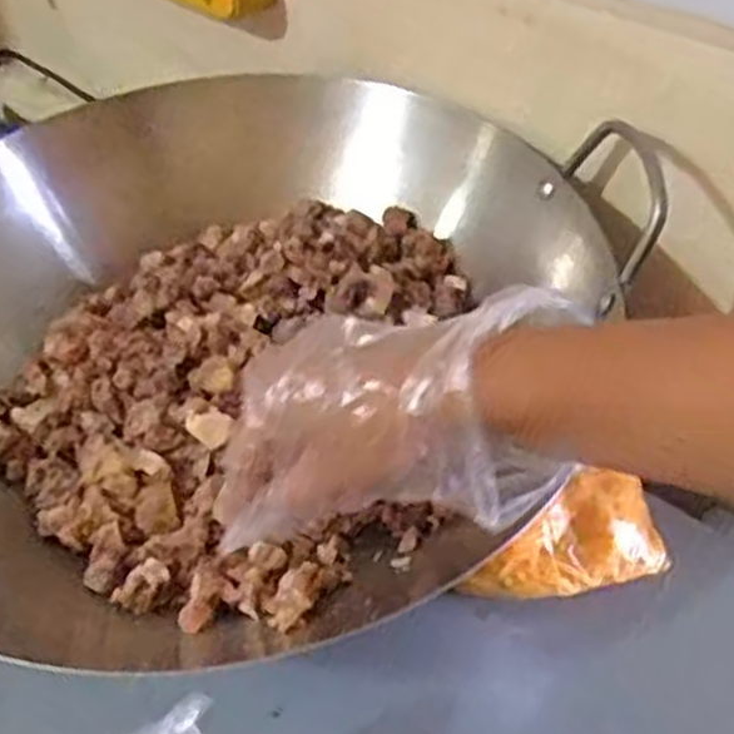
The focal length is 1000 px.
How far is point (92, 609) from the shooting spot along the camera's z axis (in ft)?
1.62

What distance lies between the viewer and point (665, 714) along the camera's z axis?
1.621 ft

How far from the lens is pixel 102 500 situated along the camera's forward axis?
543mm

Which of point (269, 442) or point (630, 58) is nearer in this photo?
point (269, 442)

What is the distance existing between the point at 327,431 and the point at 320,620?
109 millimetres

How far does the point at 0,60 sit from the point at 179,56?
288mm

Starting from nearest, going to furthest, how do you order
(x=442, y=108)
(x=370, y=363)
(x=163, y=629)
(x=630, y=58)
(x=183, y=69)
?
1. (x=370, y=363)
2. (x=163, y=629)
3. (x=630, y=58)
4. (x=442, y=108)
5. (x=183, y=69)

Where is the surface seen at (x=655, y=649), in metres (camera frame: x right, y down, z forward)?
(0.148, 0.145, 0.513)

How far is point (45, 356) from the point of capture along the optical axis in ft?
1.96

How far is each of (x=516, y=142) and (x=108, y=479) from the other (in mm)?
313

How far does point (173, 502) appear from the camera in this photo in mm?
541

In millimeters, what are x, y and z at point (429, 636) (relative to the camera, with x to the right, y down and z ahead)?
(32, 141, 523)

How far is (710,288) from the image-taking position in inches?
23.24

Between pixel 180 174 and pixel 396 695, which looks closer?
pixel 396 695

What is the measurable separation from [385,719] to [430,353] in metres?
0.21

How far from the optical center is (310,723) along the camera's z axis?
502mm

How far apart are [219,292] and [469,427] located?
0.27m

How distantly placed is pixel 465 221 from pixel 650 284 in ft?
0.40

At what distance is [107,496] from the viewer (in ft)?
1.78

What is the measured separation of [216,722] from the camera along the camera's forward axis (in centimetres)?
49.7

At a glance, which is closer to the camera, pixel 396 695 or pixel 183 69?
pixel 396 695

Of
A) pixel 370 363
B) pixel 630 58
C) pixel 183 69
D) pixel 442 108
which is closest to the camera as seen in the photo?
pixel 370 363

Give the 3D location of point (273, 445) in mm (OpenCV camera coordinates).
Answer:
(-40, 34, 430)
